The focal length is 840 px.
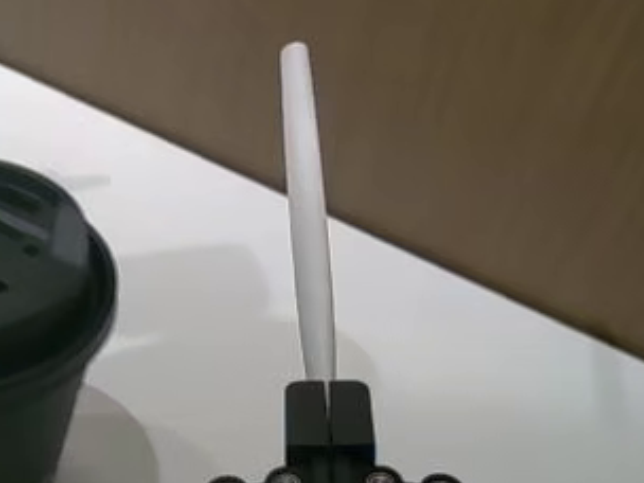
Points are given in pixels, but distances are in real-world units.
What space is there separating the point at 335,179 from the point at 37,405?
0.258m

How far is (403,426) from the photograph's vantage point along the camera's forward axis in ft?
1.155

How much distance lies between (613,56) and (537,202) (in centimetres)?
8.2

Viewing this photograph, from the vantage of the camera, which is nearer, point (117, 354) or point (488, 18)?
point (117, 354)

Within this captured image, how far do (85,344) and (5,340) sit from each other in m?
0.024

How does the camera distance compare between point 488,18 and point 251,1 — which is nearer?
point 488,18

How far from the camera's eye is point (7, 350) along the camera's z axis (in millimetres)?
205

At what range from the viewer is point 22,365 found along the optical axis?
0.684ft

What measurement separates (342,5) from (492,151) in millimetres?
101

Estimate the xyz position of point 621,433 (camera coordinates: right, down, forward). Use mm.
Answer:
(134, 86, 384)

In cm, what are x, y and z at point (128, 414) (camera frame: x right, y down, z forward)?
(-7.5, 6.7, 32.0)

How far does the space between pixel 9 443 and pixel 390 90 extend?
256 mm

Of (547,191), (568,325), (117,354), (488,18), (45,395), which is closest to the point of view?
(45,395)

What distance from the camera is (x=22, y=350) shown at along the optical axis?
208 mm

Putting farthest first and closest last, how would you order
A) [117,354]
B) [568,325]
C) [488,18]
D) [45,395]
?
[568,325], [488,18], [117,354], [45,395]

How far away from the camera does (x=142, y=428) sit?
0.317 meters

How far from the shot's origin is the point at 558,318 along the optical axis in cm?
44.8

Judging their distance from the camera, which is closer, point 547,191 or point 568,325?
point 547,191

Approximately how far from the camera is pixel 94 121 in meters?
0.471

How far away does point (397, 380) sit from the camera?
372 mm

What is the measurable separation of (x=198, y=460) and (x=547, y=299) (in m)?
0.218

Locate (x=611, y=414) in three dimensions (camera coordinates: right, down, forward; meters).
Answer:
(0.132, 0.079, 0.392)

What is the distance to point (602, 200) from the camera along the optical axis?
403 millimetres
